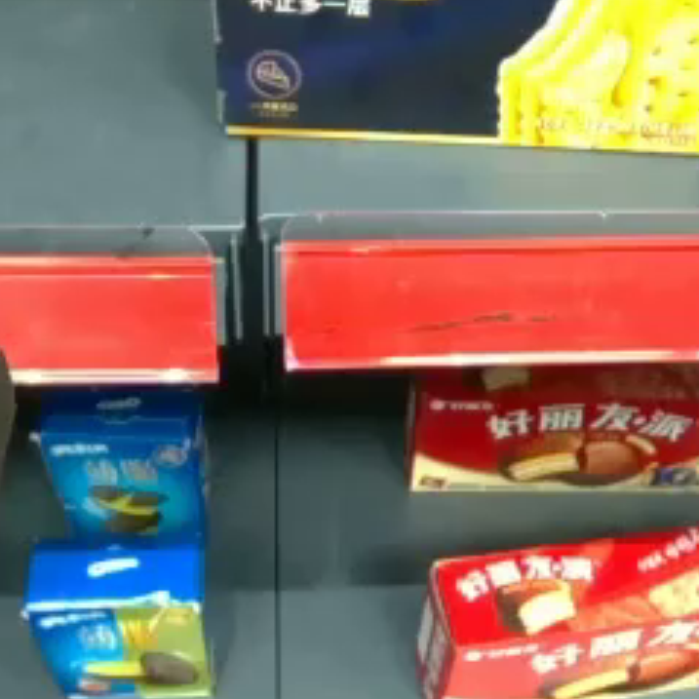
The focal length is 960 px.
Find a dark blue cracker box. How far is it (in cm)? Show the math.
Location: (118, 434)
Edges: (48, 463), (203, 463)
Span in the image = 203 - 48 = 155 px
Real span ≈ 9.3 cm
Distance = focal length × real span / span in the image = 960 × 9.3 / 155 = 57.6 cm
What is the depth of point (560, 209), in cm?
28.2
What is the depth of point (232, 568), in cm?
65.8
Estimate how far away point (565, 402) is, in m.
0.63
